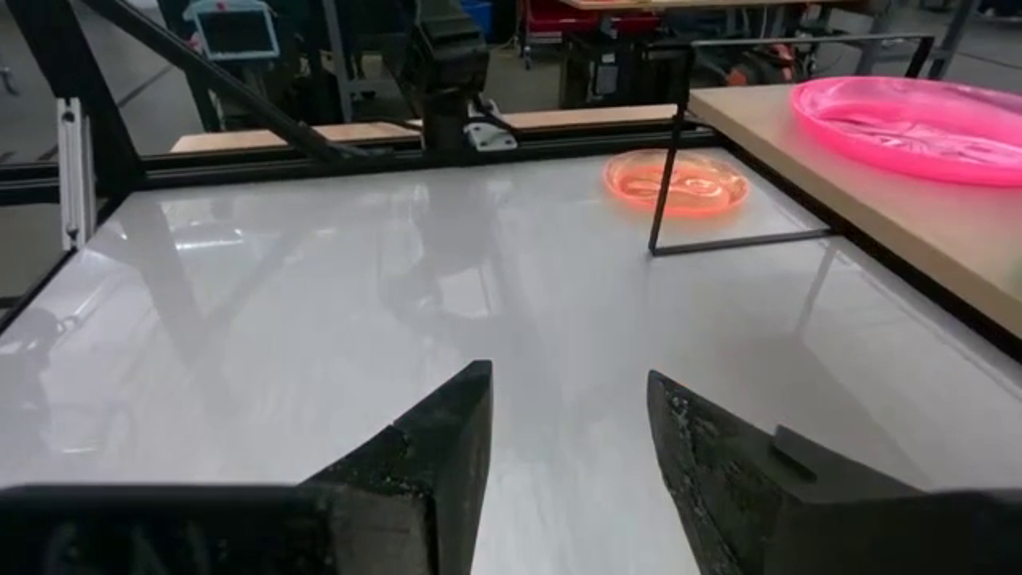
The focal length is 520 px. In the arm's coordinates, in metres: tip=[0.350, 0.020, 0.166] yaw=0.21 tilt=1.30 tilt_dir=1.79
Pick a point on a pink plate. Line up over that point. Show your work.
Pink plate: pixel (934, 130)
Where the gripper would land: below the image
Offset right in the image ~ 0.235 m
Offset up in the image ~ 0.220 m
Image right, in the arm's axes = (cos(yaw), sin(yaw)) = (cos(0.21), sin(0.21)) = (0.978, 0.208)
Image up, in the arm's axes = (-sin(yaw), cos(yaw)) = (-0.208, 0.978)
Move = offset right * image right + offset up * image up = 0.235 * (0.978, 0.208) + 0.220 * (-0.208, 0.978) = (0.184, 0.264) m
Goal = tip + move = (0.350, 0.020) + (0.184, 0.264) = (0.534, 0.284) m
Length of the move = sqrt(0.184**2 + 0.264**2) = 0.322 m
Lined up before the move (within 0.02 m)? 0.322 >= 0.02, so no
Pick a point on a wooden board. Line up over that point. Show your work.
Wooden board: pixel (946, 224)
Where the gripper would land: below the image
Offset right in the image ~ 0.176 m
Offset up in the image ~ 0.119 m
Image right, in the arm's axes = (cos(yaw), sin(yaw)) = (cos(0.21), sin(0.21)) = (0.978, 0.208)
Image up, in the arm's axes = (-sin(yaw), cos(yaw)) = (-0.208, 0.978)
Move = offset right * image right + offset up * image up = 0.176 * (0.978, 0.208) + 0.119 * (-0.208, 0.978) = (0.147, 0.153) m
Goal = tip + move = (0.350, 0.020) + (0.147, 0.153) = (0.497, 0.173) m
Length of the move = sqrt(0.147**2 + 0.153**2) = 0.212 m
Lined up before the move (within 0.02 m)? 0.212 >= 0.02, so no
